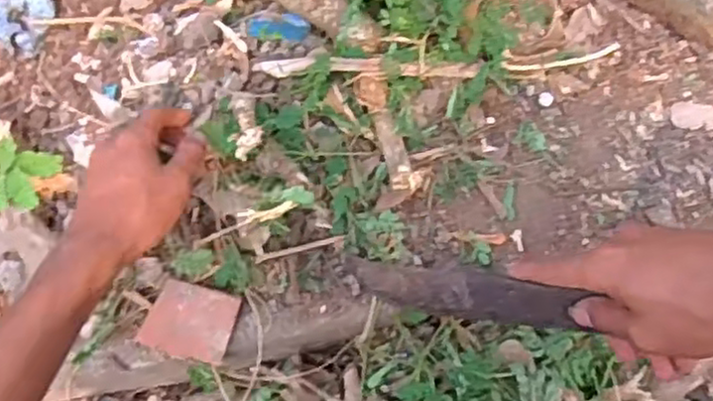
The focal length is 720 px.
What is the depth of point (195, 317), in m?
0.53
